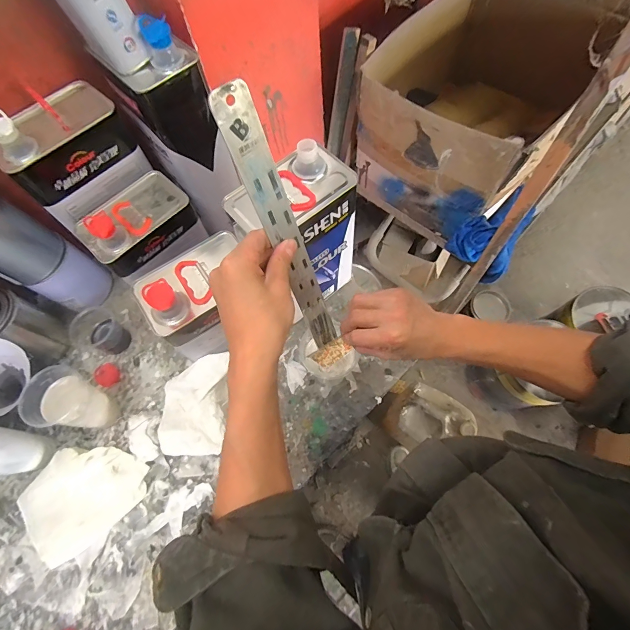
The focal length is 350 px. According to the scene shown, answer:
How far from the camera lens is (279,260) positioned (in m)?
0.33

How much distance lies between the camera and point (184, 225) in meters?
0.59

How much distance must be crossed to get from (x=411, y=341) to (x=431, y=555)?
0.19 metres

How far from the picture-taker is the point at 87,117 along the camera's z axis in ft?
1.69

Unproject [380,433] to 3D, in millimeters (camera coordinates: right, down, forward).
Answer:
(260, 469, 1376)

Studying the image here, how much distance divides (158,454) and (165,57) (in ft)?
1.91

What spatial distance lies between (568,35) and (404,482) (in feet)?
3.21

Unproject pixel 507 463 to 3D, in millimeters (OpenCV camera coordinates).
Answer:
(165, 127, 299)

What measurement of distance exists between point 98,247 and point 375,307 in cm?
43.6

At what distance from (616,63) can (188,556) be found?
0.67 meters

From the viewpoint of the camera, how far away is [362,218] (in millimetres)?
1327

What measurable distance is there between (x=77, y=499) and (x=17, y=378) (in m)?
0.23

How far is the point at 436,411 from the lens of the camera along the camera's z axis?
3.447 ft

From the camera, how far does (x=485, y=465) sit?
1.334 feet

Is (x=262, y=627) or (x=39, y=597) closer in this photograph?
(x=262, y=627)

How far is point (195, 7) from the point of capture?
49.2 cm

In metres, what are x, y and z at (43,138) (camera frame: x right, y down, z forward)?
(-0.389, -0.252, 0.499)

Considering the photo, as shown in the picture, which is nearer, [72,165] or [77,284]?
[72,165]

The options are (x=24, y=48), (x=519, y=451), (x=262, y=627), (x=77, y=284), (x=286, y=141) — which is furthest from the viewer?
(x=286, y=141)

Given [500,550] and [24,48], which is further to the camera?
[24,48]

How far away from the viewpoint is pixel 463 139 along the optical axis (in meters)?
0.63

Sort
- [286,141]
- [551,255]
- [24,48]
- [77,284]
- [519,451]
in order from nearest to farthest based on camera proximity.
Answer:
[519,451], [24,48], [77,284], [286,141], [551,255]

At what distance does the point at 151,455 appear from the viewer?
0.55 m
